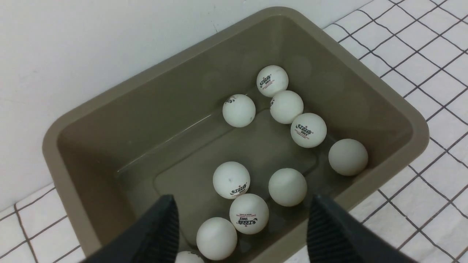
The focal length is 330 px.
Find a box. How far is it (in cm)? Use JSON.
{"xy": [137, 147], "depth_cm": 37.5}
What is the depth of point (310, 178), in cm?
36.1
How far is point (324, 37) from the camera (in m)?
0.349
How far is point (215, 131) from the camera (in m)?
0.399
